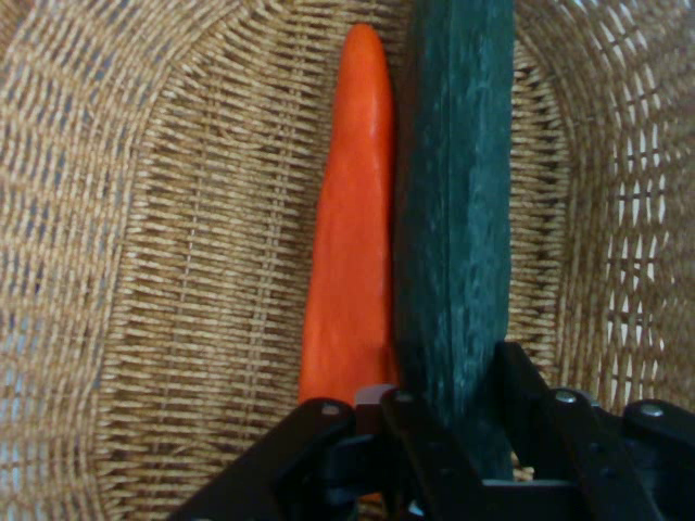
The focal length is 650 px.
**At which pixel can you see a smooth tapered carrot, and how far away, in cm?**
(353, 239), 21.2 cm

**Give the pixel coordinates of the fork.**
The camera can't see the fork from here.

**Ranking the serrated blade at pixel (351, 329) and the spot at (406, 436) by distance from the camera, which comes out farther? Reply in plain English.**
I don't see a serrated blade.

